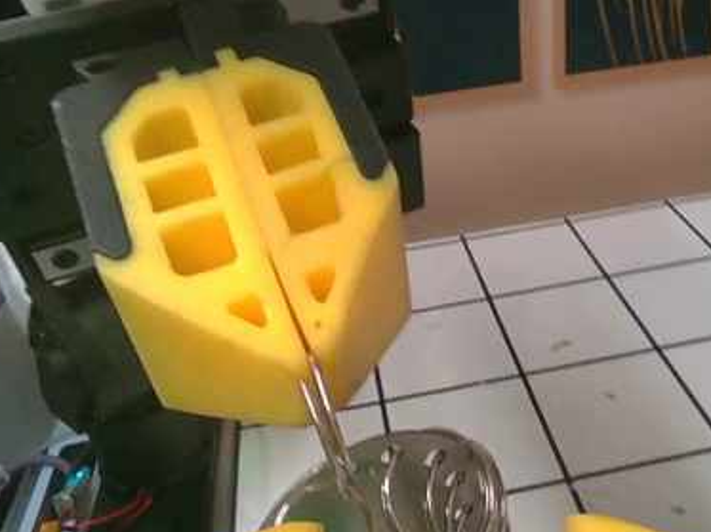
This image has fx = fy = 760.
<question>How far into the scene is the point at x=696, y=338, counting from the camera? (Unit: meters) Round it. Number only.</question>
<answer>0.52</answer>
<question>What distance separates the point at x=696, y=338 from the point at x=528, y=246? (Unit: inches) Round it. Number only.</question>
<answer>7</answer>
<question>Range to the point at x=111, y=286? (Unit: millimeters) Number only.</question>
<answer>119</answer>
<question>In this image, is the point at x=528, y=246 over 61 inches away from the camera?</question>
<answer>no</answer>
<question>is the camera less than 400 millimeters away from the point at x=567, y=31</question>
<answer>no</answer>
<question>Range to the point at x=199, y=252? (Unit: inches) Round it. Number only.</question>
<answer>5</answer>
